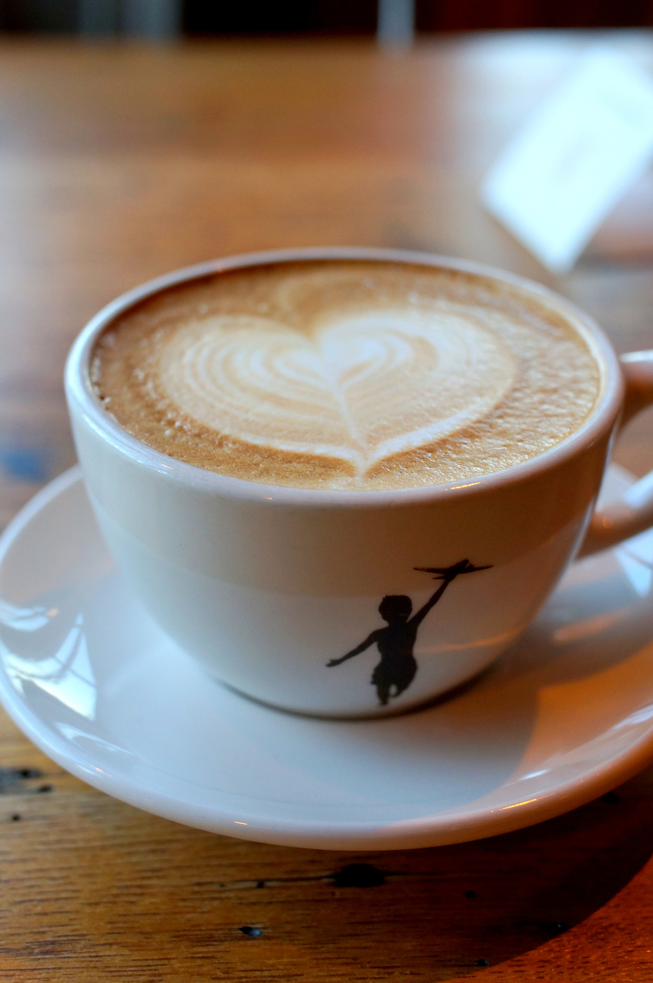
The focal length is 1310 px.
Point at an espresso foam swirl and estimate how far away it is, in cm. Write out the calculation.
Pixel: (347, 375)
Edges: (91, 371), (598, 378)
Span in the image = √((598 − 91)² + (378 − 371)²) = 507 px
Physical span ≈ 9.3 cm
Depth = focal length × physical span ÷ span in the image = 1310 × 9.3 ÷ 507 = 24.0 cm
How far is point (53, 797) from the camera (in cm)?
21.7
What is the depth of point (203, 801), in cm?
19.7
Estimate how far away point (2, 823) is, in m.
0.21
